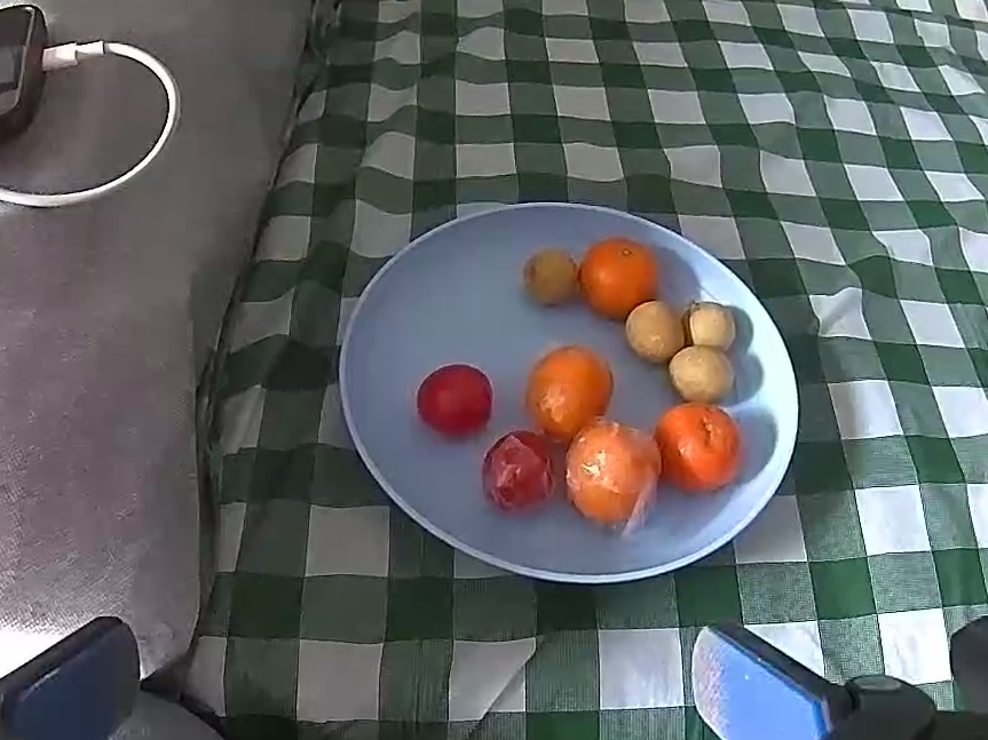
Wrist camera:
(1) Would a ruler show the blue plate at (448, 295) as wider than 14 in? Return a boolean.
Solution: False
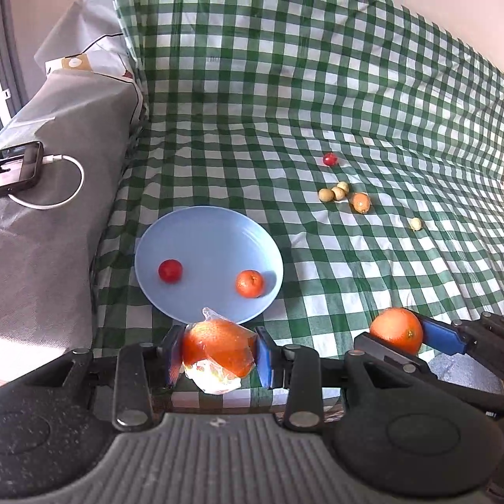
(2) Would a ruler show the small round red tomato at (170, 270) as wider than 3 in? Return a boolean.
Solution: False
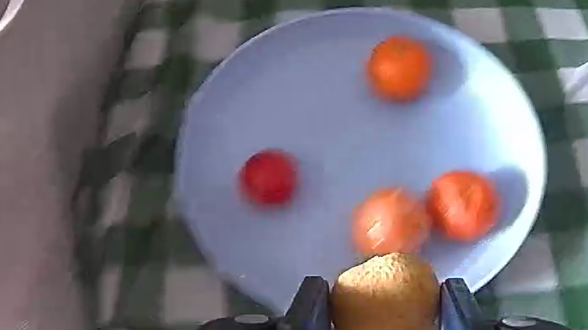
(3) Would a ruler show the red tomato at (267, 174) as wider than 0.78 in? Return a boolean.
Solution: True
